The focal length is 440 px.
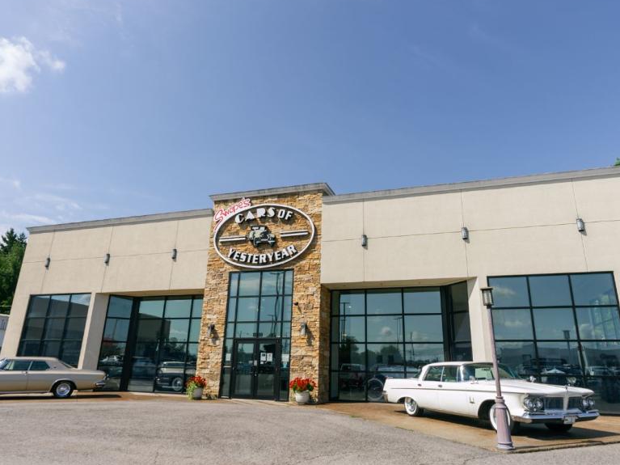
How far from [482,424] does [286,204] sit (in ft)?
38.8

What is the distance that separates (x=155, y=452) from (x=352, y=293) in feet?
38.9

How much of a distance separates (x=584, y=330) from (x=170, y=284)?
56.3 ft

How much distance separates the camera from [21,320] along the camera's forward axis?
23021 mm

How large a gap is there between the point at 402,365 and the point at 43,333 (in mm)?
17739

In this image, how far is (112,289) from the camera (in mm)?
21758

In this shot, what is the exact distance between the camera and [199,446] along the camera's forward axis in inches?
357

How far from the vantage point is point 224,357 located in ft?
62.6

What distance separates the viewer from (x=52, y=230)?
23.9m

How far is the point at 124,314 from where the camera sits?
22605 mm

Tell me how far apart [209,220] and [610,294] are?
16.7 m

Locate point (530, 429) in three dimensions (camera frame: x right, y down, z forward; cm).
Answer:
(604, 536, 1178)

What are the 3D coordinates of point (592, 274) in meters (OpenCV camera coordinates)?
(10.09, 1.50, 15.14)

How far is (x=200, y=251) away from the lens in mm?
20788

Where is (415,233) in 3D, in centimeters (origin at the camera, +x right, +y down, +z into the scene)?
(429, 3, 1755)

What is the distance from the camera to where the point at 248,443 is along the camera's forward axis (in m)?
9.43

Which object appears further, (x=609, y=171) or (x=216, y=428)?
(x=609, y=171)

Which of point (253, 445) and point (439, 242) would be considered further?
point (439, 242)

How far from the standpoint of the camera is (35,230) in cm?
2442

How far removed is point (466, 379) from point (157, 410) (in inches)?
367

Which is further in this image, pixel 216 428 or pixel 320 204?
pixel 320 204

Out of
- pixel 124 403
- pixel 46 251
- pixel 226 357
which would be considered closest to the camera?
pixel 124 403

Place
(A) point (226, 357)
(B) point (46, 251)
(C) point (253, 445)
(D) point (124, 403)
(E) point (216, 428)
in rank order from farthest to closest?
1. (B) point (46, 251)
2. (A) point (226, 357)
3. (D) point (124, 403)
4. (E) point (216, 428)
5. (C) point (253, 445)
